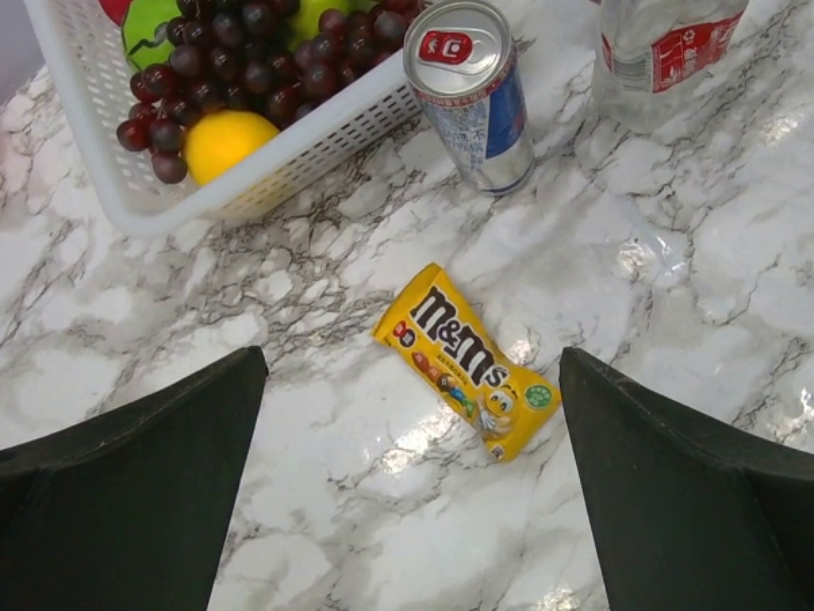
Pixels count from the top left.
[request] Taking x as the pixel column, increasing rightward, which object would argmax over x return: the bottle at (x=669, y=15) or the yellow fruit at (x=226, y=137)?
[reply] The bottle.
[request] When painting this scene from back to front, would the bottle at (x=669, y=15) be painted after the yellow fruit at (x=226, y=137)?
[reply] Yes.
[request] If this photo were printed on thin paper and held up to a light, would the bottle at (x=669, y=15) look to the left or right of the yellow fruit at (x=226, y=137) when seen from the back?
[reply] Left.
[request] Cutting a taut straight cable from the camera to each object, which object, the yellow fruit at (x=226, y=137) or the bottle at (x=669, y=15), gets the longer cable?
[reply] The yellow fruit.
[request] If you cropped rows off the bottom of the photo one at a time, which of the yellow fruit at (x=226, y=137) or the bottle at (x=669, y=15) would disappear first?
[reply] The yellow fruit.
